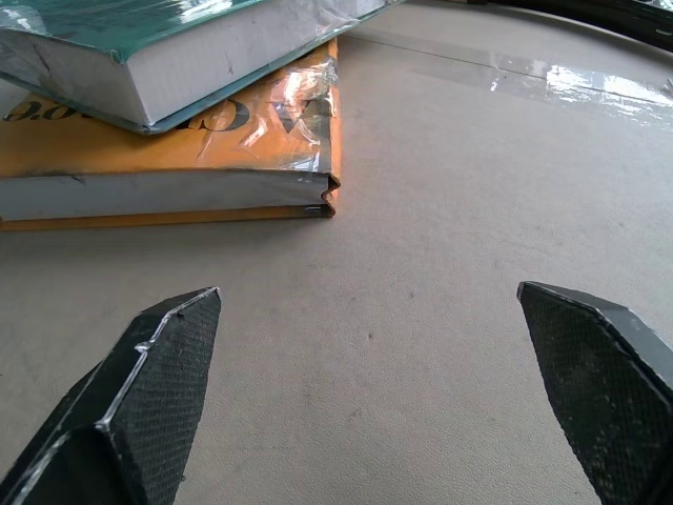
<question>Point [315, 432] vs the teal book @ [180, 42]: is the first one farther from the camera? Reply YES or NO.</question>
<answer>NO.</answer>
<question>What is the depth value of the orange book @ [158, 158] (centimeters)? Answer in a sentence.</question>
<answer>The camera is separated from the orange book @ [158, 158] by 16.9 cm.</answer>
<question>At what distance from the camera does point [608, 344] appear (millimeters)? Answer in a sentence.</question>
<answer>Along the camera's viewing axis, point [608, 344] is 69 mm out.</answer>
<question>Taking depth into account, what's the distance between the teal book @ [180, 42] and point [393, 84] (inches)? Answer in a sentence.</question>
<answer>Between the teal book @ [180, 42] and point [393, 84], the distance is 6.2 in.</answer>
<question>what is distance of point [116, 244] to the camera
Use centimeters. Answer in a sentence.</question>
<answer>From where the picture was taken, point [116, 244] is about 17.3 cm away.</answer>
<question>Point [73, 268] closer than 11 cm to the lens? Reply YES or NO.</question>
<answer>NO.</answer>
